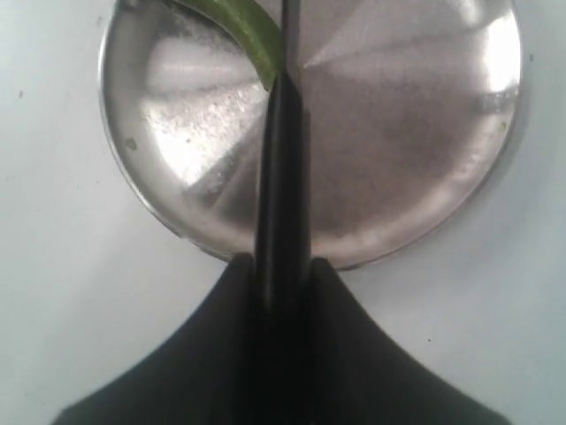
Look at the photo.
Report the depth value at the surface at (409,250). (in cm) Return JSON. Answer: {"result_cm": 26.9}
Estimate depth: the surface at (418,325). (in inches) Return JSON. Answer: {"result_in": 10.2}
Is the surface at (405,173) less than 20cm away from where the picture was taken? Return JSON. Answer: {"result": false}
